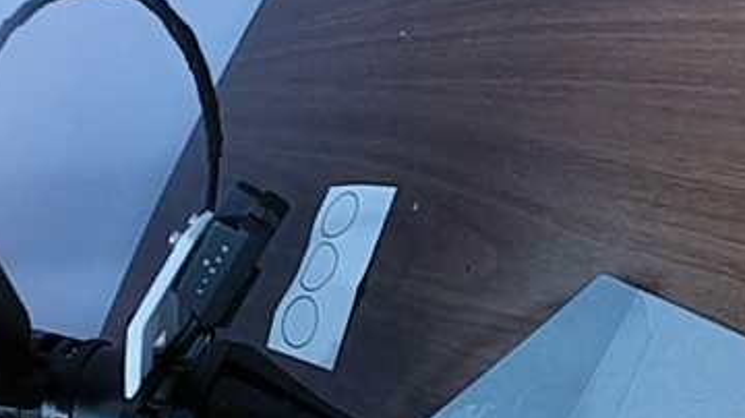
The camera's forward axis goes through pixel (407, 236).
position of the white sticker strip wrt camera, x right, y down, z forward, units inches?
[-1.8, 0.9, 16.7]

